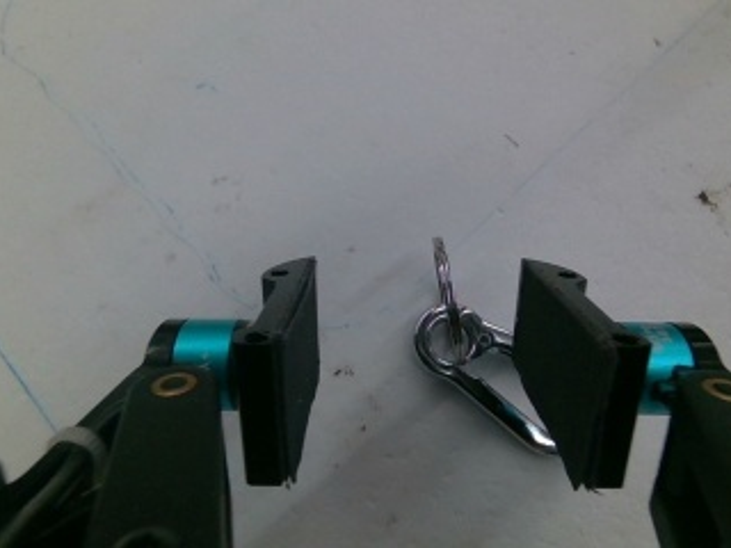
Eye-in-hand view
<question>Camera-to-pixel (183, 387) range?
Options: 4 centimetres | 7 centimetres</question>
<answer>7 centimetres</answer>
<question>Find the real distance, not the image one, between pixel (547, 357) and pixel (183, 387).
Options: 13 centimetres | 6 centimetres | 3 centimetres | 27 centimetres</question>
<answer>6 centimetres</answer>
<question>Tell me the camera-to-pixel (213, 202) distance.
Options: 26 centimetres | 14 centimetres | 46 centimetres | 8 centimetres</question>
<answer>14 centimetres</answer>
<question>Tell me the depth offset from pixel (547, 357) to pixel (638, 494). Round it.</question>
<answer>3 centimetres</answer>
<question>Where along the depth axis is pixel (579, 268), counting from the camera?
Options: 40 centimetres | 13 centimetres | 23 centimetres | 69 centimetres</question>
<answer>13 centimetres</answer>
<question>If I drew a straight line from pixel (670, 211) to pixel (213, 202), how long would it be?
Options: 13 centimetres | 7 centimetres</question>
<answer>13 centimetres</answer>
